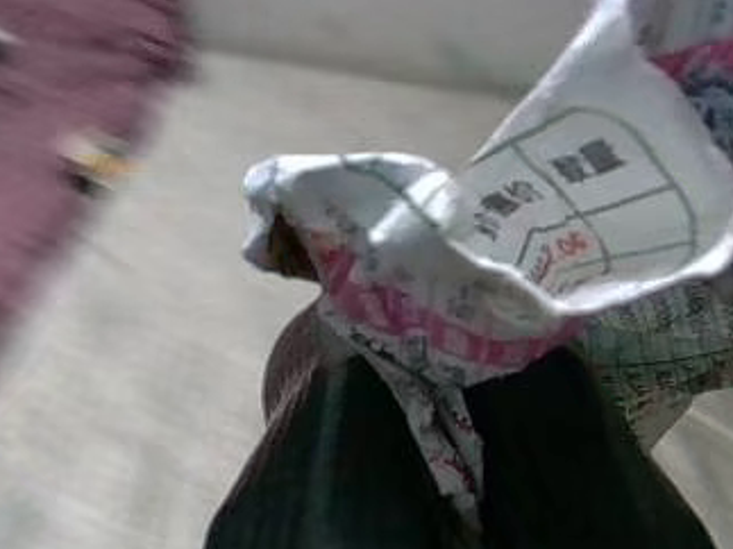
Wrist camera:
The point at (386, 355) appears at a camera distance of 0.066 m.
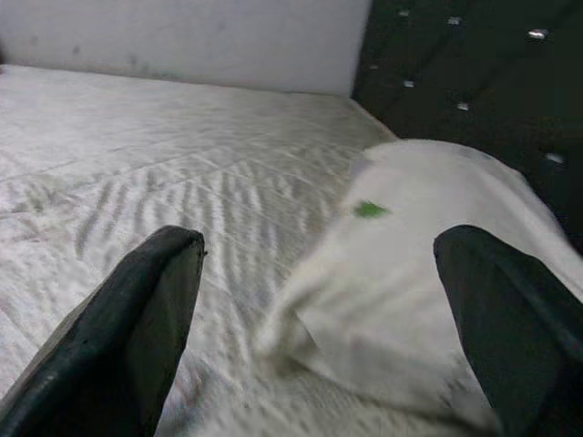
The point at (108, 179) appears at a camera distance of 0.683 m.
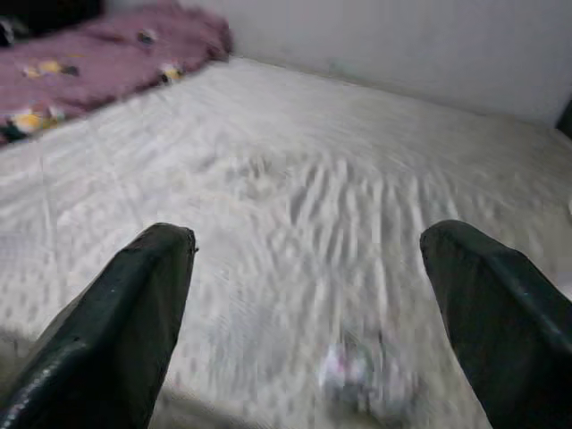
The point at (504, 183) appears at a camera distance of 0.809 m.
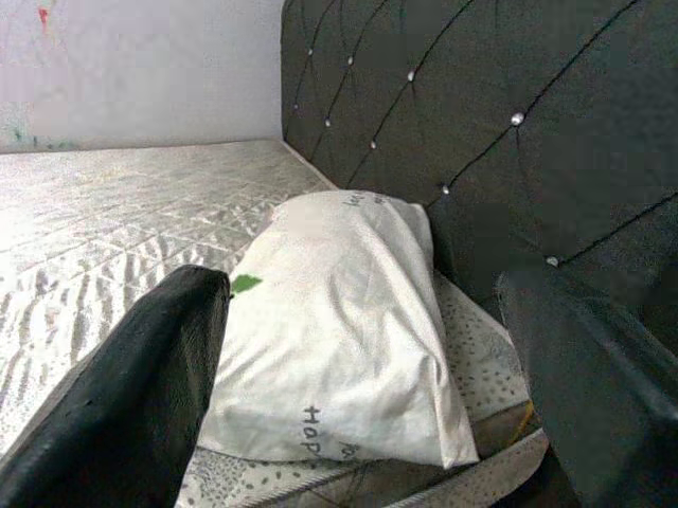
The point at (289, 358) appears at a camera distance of 0.449 m.
